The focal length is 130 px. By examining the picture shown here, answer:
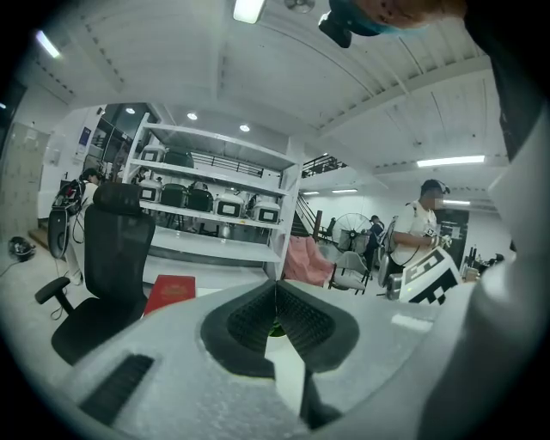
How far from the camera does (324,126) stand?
2061 mm

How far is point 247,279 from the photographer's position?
1.747m

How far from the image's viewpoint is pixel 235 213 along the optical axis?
134.4cm

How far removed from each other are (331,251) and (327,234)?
90.9cm

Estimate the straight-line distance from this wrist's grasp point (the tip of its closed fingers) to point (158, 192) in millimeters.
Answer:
1746

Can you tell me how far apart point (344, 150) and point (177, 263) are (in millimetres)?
3859

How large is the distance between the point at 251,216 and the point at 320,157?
585.7cm

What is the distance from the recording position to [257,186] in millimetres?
1408

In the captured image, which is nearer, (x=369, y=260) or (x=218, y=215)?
(x=218, y=215)

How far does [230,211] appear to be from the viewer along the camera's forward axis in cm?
132.8

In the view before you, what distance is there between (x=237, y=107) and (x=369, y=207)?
16.500ft

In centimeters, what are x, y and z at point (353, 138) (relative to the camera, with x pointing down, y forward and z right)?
(-159.8, 218.6, 159.3)

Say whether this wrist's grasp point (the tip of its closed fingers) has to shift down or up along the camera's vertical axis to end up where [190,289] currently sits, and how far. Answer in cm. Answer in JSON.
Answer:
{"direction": "down", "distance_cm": 23.5}

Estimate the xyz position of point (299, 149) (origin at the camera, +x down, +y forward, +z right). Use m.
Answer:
(-1.187, 2.132, 0.424)

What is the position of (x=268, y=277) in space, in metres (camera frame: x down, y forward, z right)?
(0.961, 1.960, -0.110)

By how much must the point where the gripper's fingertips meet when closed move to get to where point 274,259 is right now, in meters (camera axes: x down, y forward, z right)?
(0.489, 1.512, -0.020)

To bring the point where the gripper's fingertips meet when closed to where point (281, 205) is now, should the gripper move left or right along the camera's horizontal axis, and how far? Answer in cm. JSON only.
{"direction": "right", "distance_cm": 8.6}

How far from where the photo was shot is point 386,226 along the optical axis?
356.3 cm

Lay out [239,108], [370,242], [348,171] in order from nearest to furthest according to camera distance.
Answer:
[239,108] < [370,242] < [348,171]

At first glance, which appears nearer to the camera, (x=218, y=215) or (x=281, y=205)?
(x=218, y=215)

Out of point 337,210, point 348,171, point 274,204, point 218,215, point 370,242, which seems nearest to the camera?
point 218,215

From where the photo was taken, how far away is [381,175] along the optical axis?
2.940 m

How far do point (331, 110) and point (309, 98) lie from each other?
1.347 feet

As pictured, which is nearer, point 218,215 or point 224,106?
point 218,215

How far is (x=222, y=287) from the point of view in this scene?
1.453m

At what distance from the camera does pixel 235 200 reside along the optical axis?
4.388 feet

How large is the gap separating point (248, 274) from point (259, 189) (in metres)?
1.305
